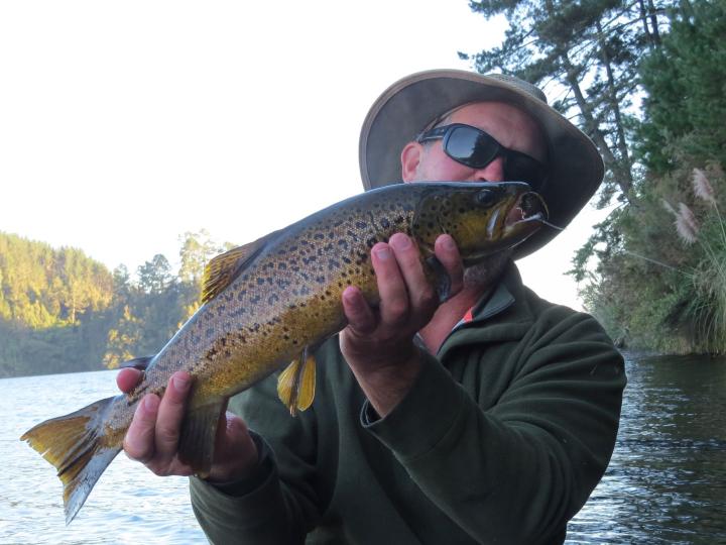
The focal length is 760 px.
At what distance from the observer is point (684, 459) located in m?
8.05

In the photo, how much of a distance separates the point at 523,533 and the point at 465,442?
373 millimetres

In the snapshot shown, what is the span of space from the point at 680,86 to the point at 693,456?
53.4 feet

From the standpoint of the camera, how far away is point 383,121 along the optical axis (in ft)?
12.6

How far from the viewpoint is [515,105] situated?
3518 mm

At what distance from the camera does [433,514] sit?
266 cm

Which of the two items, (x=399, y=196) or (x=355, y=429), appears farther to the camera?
(x=355, y=429)

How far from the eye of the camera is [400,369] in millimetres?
2096

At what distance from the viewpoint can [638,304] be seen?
1007 inches

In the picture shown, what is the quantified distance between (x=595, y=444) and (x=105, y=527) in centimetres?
776

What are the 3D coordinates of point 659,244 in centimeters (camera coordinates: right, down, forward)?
(877, -82, 2245)

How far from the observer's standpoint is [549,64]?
28844 millimetres

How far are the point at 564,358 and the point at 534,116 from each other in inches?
52.5

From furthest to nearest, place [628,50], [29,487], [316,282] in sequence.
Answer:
[628,50] → [29,487] → [316,282]

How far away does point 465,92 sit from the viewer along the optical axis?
352cm

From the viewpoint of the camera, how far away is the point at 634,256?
24234 millimetres

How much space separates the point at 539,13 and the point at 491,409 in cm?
2910

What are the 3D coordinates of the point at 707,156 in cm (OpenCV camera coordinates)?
(929, -311, 2050)

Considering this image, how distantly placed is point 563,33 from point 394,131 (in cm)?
2695

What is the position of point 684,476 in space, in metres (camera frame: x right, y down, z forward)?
(3.11, 1.98, 7.36)

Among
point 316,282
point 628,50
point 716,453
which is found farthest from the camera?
point 628,50

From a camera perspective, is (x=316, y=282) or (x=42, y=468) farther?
(x=42, y=468)

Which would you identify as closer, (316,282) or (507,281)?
(316,282)
